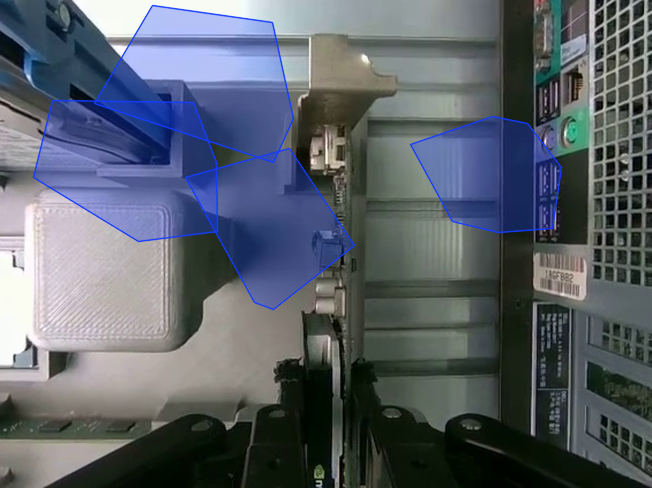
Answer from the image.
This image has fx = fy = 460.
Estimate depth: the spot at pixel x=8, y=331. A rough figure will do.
It's roughly 0.19 m from the lens.
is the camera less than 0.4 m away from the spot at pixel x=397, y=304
yes
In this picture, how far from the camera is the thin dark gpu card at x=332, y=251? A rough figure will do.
Close to 0.15 m.
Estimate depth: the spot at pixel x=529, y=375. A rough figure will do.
It's roughly 0.21 m from the lens.
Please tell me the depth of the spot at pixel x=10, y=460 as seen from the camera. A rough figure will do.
Roughly 0.21 m from the viewpoint.
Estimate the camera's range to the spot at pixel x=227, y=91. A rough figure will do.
It's roughly 0.21 m from the lens.
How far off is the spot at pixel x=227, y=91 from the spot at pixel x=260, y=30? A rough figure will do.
Approximately 0.04 m.
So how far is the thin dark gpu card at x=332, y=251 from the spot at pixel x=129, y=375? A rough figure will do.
I get 0.13 m.
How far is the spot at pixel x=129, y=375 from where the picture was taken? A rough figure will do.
It's roughly 0.21 m from the lens.
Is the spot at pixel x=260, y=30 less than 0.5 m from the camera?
yes
